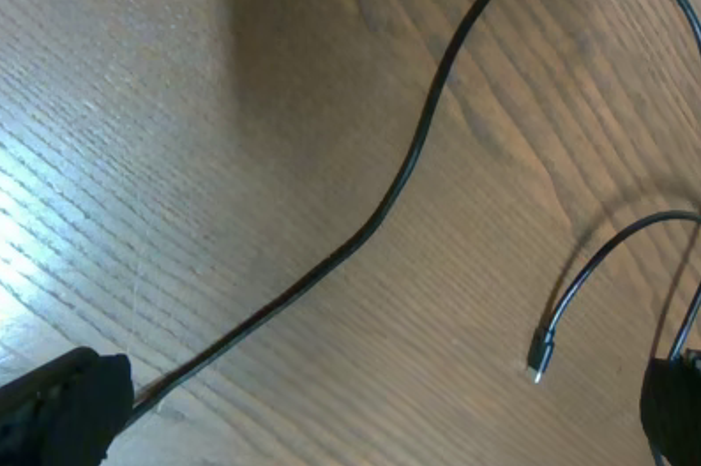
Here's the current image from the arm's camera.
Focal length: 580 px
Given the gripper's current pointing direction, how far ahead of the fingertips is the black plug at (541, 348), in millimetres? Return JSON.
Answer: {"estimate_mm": 172}
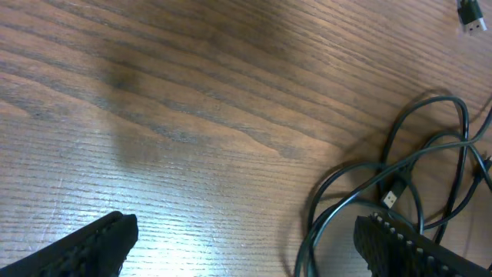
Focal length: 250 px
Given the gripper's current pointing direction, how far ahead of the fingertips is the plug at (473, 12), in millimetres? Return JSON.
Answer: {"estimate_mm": 198}
